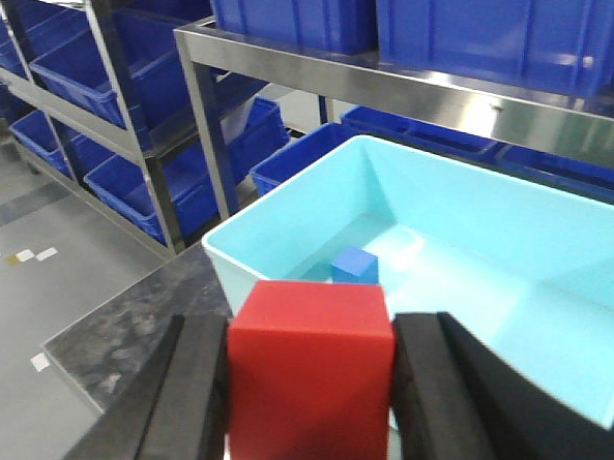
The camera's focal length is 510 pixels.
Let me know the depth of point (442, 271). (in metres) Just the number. 0.513
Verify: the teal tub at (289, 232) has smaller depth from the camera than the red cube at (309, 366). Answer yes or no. no
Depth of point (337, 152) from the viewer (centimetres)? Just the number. 53.0
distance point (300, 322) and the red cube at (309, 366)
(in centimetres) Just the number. 0.9
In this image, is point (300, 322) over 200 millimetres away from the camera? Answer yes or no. no
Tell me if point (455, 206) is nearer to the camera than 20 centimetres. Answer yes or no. no
